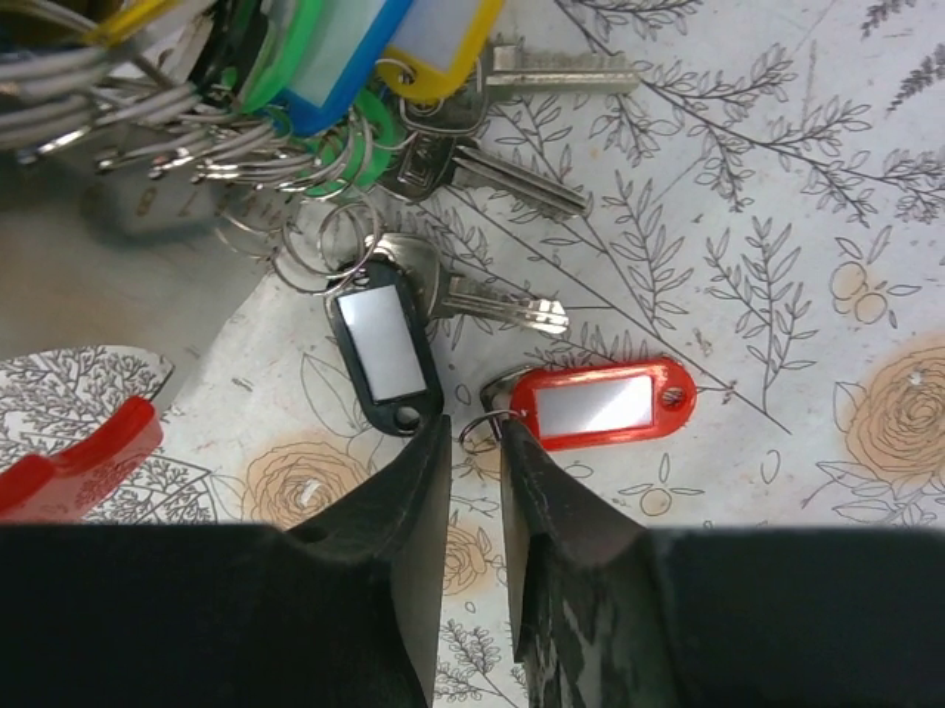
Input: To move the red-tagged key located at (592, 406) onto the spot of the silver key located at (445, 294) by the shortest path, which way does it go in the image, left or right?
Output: left
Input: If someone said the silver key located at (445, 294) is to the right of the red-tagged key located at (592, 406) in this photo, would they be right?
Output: no
